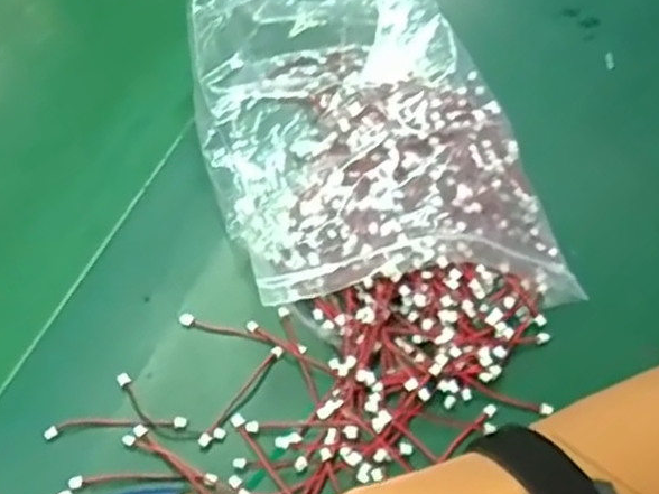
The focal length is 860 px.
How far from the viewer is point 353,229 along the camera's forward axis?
39.8cm

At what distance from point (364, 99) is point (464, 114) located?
54 mm

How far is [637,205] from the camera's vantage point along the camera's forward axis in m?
0.674

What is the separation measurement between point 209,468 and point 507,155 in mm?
215

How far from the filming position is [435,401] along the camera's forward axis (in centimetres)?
37.7

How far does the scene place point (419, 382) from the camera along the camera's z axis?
0.374 m

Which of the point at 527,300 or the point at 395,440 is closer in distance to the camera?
the point at 395,440

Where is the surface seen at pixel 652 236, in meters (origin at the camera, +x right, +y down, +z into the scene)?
(0.263, -0.008, 0.694)

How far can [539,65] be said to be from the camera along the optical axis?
63.0 centimetres

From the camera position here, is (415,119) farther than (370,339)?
Yes

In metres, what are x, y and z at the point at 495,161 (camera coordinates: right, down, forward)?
(0.084, -0.043, 0.430)

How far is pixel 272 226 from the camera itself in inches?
16.55

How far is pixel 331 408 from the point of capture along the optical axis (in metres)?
0.365

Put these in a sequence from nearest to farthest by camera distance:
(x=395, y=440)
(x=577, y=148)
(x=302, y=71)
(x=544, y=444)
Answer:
(x=544, y=444)
(x=395, y=440)
(x=302, y=71)
(x=577, y=148)

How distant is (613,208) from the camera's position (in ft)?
2.285

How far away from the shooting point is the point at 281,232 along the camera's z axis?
41.8 cm

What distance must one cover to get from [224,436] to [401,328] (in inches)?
3.64

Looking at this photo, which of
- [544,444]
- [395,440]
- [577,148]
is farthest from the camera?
[577,148]

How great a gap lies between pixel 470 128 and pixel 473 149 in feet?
0.075

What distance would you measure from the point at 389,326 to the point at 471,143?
0.378 ft

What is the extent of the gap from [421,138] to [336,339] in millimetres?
120

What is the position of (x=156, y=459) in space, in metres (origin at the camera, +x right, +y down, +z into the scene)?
(-0.071, 0.087, 0.353)

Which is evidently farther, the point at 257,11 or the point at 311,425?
the point at 257,11
